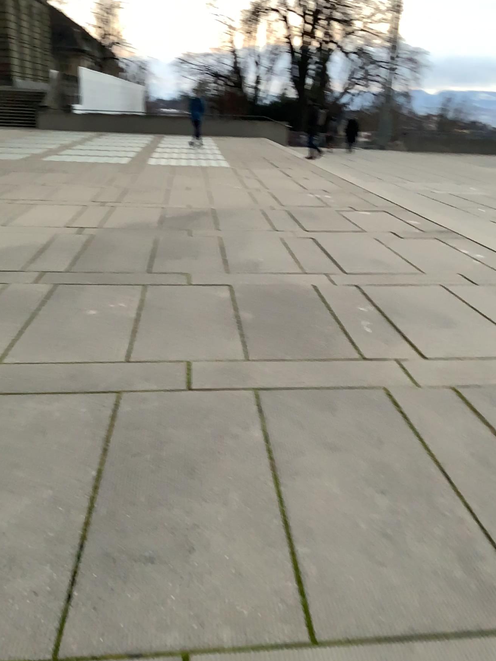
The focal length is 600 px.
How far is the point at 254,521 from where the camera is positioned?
2.30 metres

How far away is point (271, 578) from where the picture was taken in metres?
2.04

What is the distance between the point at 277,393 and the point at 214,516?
3.70 feet

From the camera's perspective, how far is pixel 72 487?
247 centimetres

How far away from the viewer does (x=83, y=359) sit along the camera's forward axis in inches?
145

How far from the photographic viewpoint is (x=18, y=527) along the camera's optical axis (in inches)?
88.4

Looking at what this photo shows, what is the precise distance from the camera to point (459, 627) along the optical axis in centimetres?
187

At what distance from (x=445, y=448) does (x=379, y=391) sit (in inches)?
24.8

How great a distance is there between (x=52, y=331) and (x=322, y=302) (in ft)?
6.72

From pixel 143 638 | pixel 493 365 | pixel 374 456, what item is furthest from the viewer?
pixel 493 365

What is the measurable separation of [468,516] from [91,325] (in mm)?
2772

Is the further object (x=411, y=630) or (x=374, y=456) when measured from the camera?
(x=374, y=456)

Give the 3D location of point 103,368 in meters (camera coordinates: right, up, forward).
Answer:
(-0.85, -0.22, 3.58)

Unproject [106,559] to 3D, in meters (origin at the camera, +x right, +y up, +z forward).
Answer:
(-0.48, -0.78, 2.10)

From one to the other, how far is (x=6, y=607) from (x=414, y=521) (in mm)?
1458

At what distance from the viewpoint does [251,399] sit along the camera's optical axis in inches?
129

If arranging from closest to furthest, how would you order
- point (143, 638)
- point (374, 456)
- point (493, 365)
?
point (143, 638), point (374, 456), point (493, 365)

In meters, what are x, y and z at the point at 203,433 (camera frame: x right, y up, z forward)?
(-0.22, -0.50, 2.92)

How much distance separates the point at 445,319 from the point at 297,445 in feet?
7.19

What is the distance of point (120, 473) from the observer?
8.44 feet

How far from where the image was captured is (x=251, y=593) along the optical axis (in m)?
1.98
